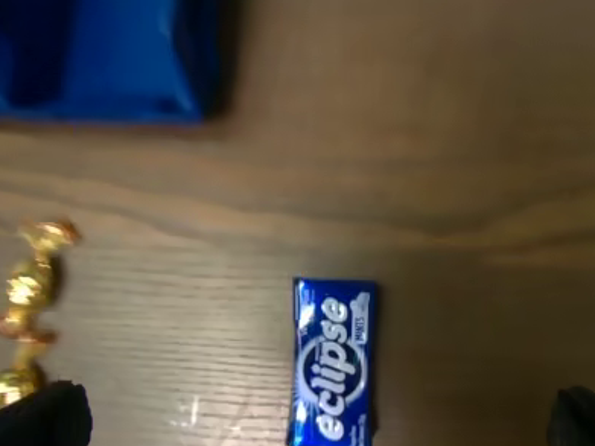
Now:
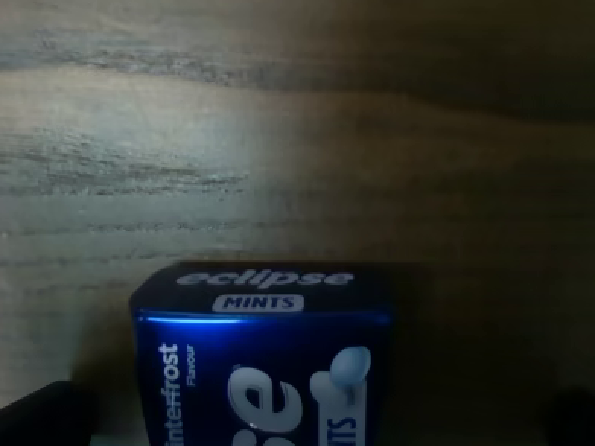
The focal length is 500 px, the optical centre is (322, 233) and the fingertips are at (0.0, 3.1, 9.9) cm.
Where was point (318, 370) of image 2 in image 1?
[352, 299]
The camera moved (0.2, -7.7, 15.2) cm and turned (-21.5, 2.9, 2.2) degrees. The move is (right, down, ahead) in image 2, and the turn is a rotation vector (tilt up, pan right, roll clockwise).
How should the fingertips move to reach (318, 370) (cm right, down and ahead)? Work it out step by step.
In image 1: (352, 299)
Lens distortion: small
With the camera's turn undone = (352, 299) rotated by (21.5, -2.9, -2.2) degrees = (326, 108)
Parallax in y = 108 - 370 = -262 px
Pixels from centre = 108 - 233 = -125 px
Depth = (focal length * move down - pixels from centre * move ahead) / parallax = (500 * (-7.7) - (-125) * 15.2) / (-262) = (-3850 - (-1900)) / (-262) = -1950 / (-262) = 7.4 cm
Right of the camera = (x - centre x) * depth / focal length = (318 - 322) * 7.4 / 500 = -0.1 cm
Down from the camera = (y - centre y) * depth / focal length = (370 - 233) * 7.4 / 500 = 2.0 cm
Offset = (right, down, depth) - fingertips = (-0.1, 2.0, 7.4) - (0.0, 3.1, 9.9) = (-0.1, -1.1, -2.5) cm
Between the fingers? no
